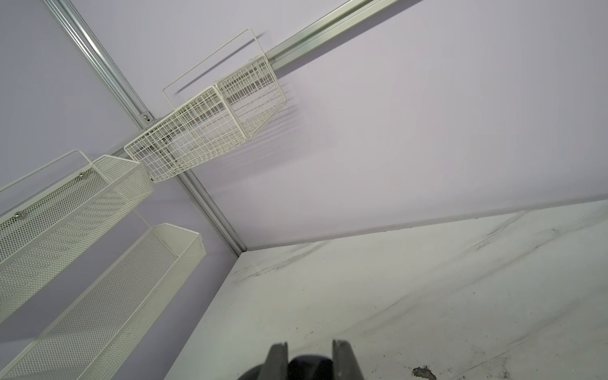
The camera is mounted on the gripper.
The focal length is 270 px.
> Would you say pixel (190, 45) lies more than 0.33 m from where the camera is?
yes
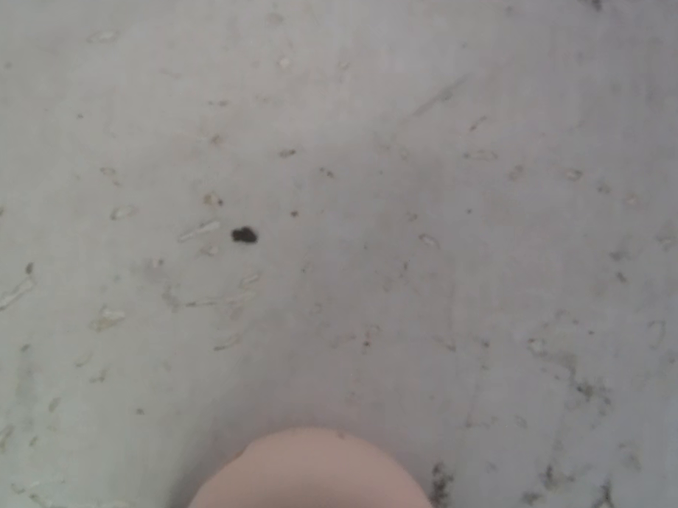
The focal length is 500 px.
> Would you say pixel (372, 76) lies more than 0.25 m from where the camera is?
no
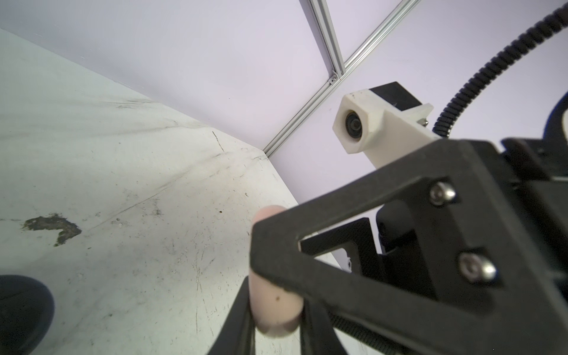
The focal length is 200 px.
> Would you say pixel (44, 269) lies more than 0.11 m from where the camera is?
yes
